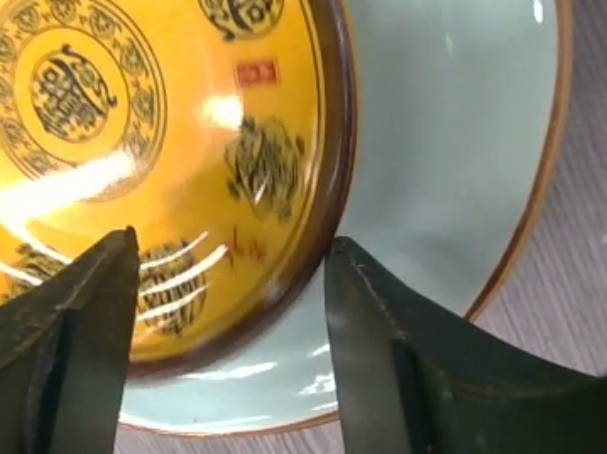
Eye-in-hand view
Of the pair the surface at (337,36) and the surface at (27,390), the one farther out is the surface at (337,36).
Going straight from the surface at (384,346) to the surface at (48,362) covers 4.3 centimeters.
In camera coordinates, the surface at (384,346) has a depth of 9.0 centimeters.
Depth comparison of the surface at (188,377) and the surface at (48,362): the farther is the surface at (188,377).
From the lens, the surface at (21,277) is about 18.1 centimeters away.
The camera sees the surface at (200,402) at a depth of 18.4 centimeters.
